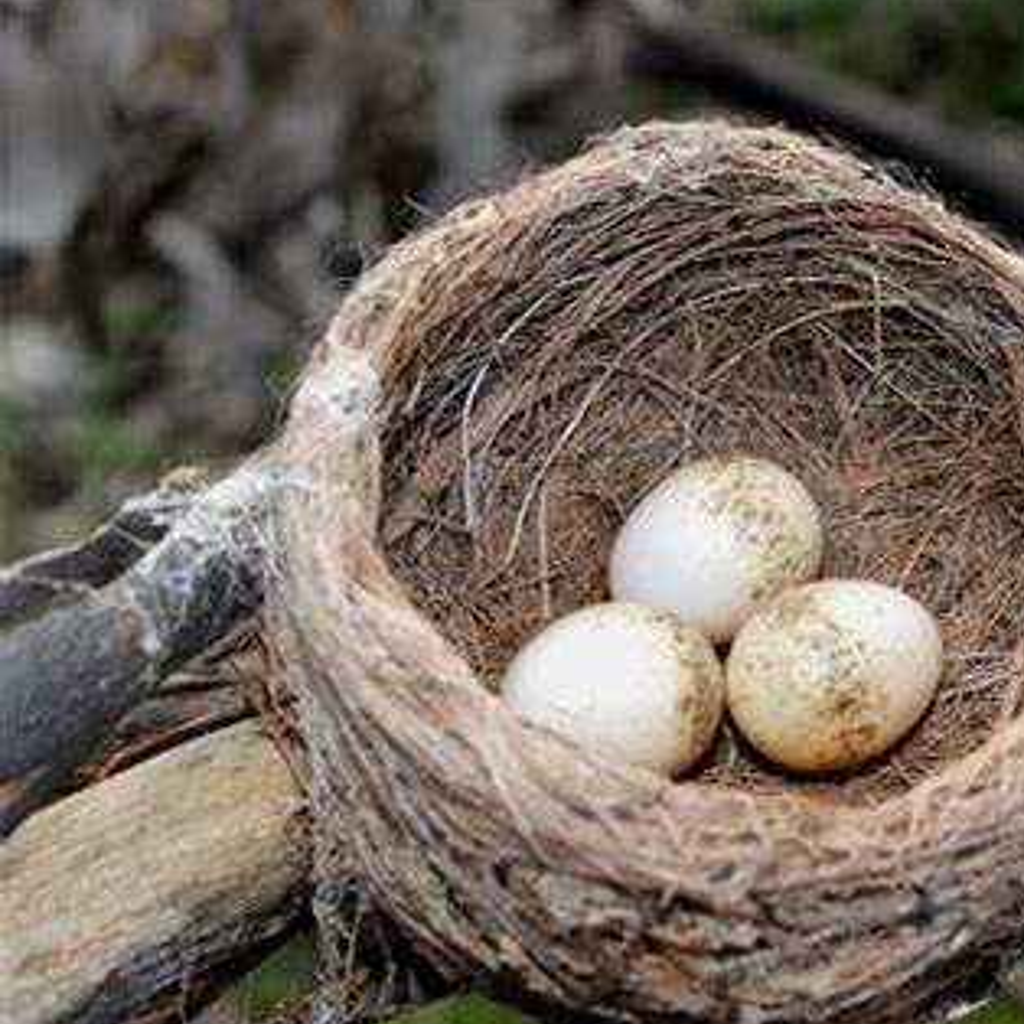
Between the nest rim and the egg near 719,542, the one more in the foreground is the nest rim.
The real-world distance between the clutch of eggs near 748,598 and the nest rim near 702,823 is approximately 85 mm.
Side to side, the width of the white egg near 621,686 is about 14 mm.
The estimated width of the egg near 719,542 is 16 mm.
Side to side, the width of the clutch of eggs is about 39 mm.
